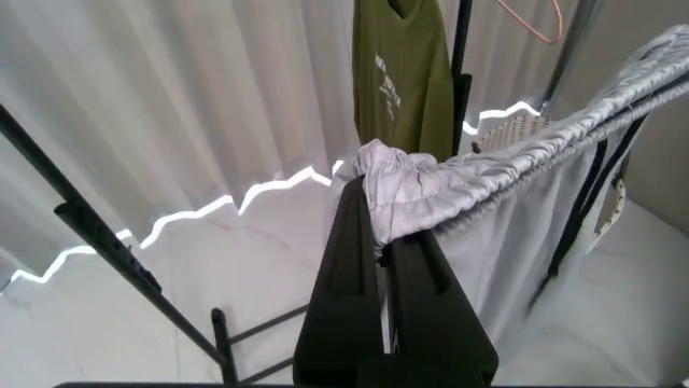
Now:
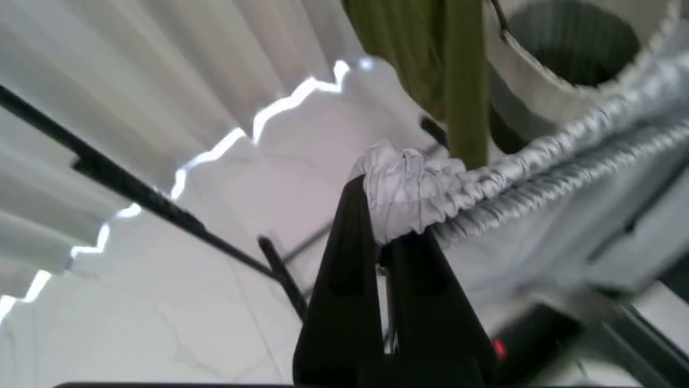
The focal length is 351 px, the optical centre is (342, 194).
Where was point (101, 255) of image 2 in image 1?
[42, 287]
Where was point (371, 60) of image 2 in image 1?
hidden
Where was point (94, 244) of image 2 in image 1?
[40, 273]
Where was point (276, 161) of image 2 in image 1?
[254, 236]
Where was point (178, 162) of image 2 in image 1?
[160, 213]
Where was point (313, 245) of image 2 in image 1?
[264, 331]
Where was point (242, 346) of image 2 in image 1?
out of view
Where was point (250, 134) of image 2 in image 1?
[238, 203]
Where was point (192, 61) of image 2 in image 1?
[205, 129]
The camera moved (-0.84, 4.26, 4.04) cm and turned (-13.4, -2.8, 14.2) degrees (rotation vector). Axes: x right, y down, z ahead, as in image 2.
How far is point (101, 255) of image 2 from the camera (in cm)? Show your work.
In image 1: (42, 287)
Lens distortion: small
Corrected for the turn = (42, 287) rotated by (13.4, 2.8, -14.2) degrees = (104, 264)
Shift in y = 264 - 255 = 9 px, too small to triangulate
Depth by eye ~ 138.7 cm
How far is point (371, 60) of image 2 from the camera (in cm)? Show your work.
In image 1: hidden, so can't triangulate
Depth by eye ~ 148.3 cm
